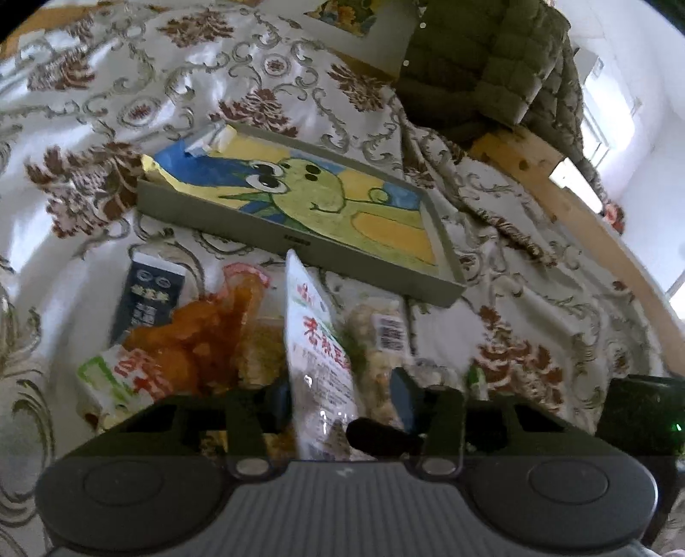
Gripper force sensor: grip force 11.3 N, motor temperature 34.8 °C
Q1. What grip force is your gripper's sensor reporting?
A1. My gripper's sensor is reporting a grip force of 11.3 N.

Q2. What's the z-distance of the shiny flowered cloth at 180,86 from the camera in centimeters?
A2. It's 37.2cm away.

Q3. Could you estimate how far the green padded coat at 483,56 is from the camera in centimeters?
A3. It's 59.0cm away.

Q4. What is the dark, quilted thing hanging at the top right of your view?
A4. A padded coat

Q5. How much is the distance from the shiny flowered cloth at 180,86 to point 217,406 in centimeters?
A5. Estimated: 51.9cm.

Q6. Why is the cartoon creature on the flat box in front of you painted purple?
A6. The cartoon creature on the box isn't purple; it's light green.

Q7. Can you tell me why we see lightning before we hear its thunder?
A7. Light travels much faster than sound, so the flash reaches us first.

Q8. the depth at point 105,258 in centimeters?
A8. Looks like 18.3cm.

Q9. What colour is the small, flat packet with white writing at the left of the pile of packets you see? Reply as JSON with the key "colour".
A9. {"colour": "dark blue"}

